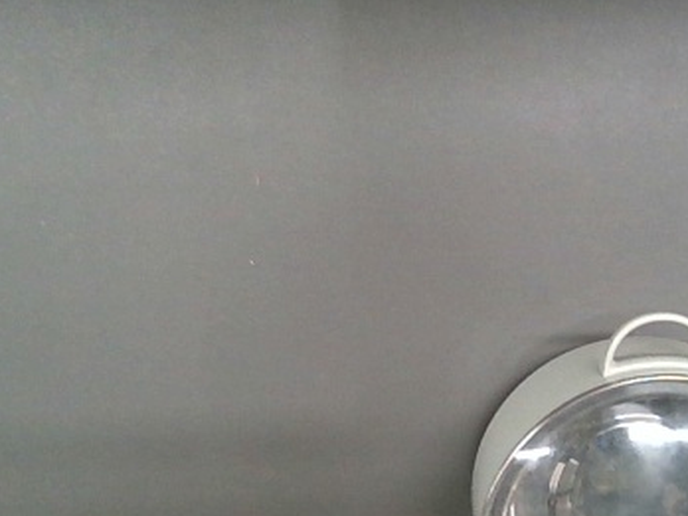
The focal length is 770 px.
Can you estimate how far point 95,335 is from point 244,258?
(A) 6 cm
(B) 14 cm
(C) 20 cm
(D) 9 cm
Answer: (B) 14 cm
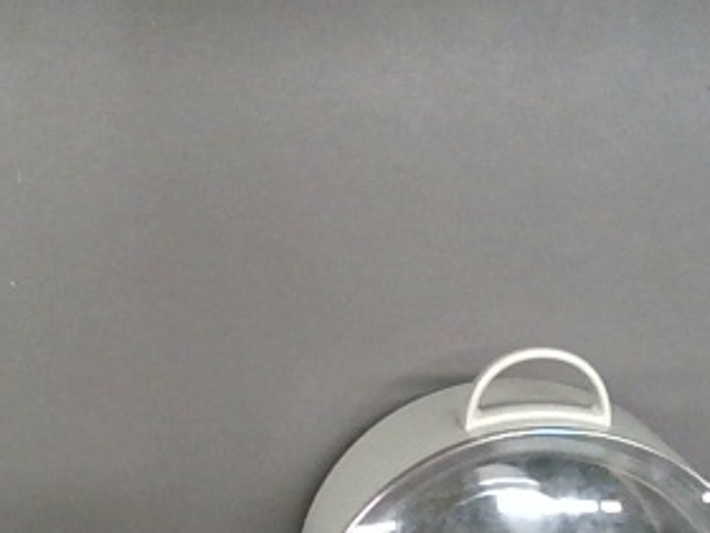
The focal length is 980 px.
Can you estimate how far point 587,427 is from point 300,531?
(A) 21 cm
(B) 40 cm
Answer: (A) 21 cm
